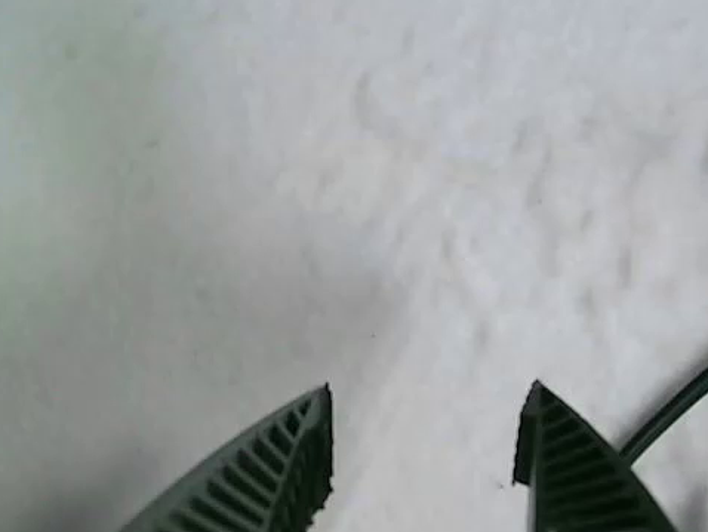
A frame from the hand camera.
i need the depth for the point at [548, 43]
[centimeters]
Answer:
19.0 cm
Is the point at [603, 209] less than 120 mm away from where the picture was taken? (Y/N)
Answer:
N
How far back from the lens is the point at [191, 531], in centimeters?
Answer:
9.1 cm
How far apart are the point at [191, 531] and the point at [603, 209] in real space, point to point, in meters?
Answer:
0.135 m
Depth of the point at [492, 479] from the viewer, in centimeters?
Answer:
16.7 cm
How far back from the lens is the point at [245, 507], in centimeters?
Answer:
9.4 cm
